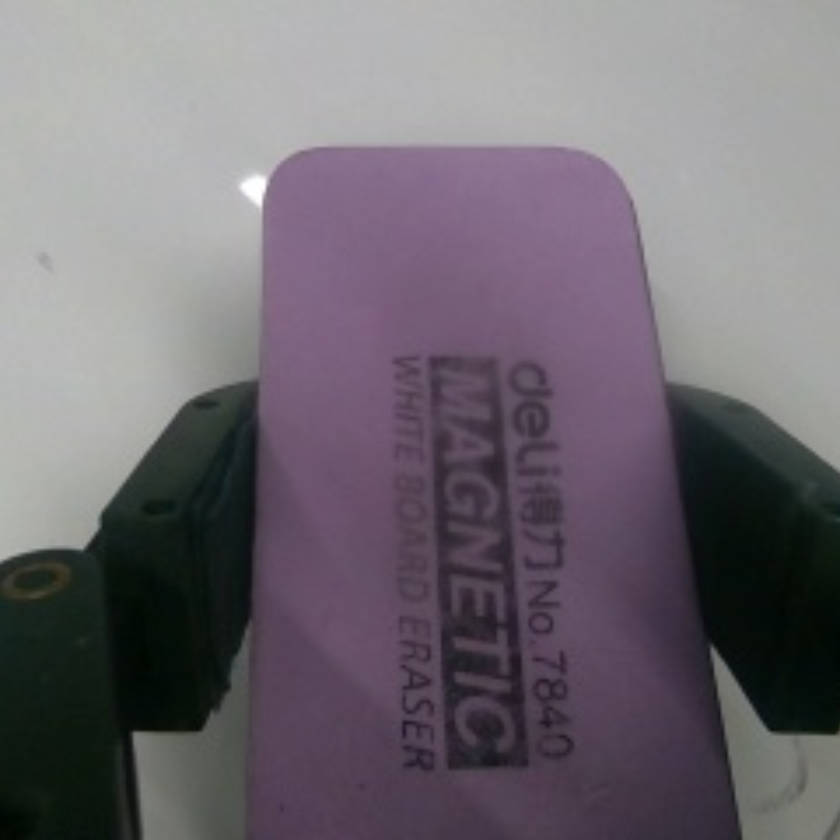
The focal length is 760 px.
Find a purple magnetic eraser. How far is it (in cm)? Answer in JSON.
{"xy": [488, 701], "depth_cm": 8.0}
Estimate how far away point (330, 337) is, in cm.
9.3
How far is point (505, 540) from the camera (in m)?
0.085
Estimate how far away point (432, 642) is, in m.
0.082
